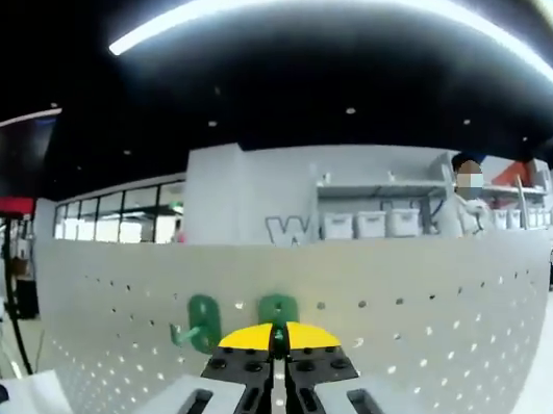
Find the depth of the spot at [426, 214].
2.39 m
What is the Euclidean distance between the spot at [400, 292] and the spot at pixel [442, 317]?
0.04 m
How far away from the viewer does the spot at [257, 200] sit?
2.79 m
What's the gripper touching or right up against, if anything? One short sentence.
It's right up against a green piece on the perforated board, but I can't tell if it's gripping it.
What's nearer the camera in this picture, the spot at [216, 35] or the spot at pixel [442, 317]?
The spot at pixel [442, 317]
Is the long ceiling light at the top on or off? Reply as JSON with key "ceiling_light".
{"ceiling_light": "on"}
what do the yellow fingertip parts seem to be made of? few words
Plastic or rubber, by the look
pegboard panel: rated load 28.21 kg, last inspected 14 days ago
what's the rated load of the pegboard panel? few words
28.21 kg
